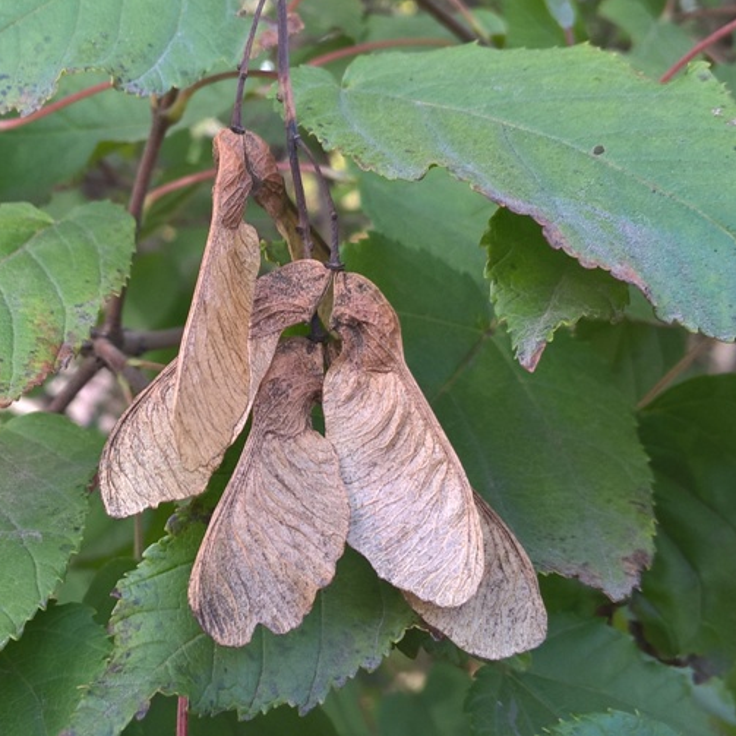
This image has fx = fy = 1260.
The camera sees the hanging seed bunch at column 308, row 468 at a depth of 5.4in.
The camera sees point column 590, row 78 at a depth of 6.5in.
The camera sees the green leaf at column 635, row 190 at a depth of 5.9in.
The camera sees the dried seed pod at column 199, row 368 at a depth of 5.4in.
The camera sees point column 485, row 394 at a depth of 7.3in.
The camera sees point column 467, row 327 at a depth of 7.5in.
